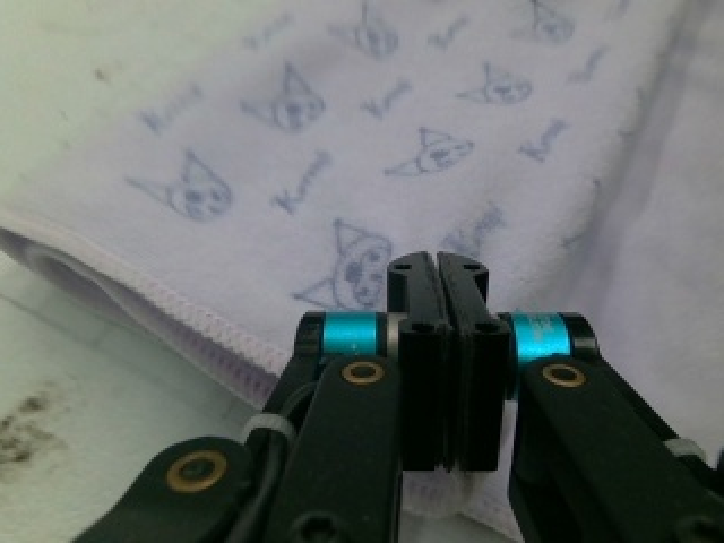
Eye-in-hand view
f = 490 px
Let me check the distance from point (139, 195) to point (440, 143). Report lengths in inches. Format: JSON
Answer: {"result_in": 4.3}
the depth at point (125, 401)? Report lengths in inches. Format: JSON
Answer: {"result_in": 5.6}
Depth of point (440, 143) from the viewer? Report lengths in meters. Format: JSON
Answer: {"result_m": 0.188}
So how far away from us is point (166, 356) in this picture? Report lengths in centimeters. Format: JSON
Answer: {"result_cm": 14.9}
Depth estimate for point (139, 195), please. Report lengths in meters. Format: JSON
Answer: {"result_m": 0.162}
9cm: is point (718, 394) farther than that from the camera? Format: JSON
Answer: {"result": true}
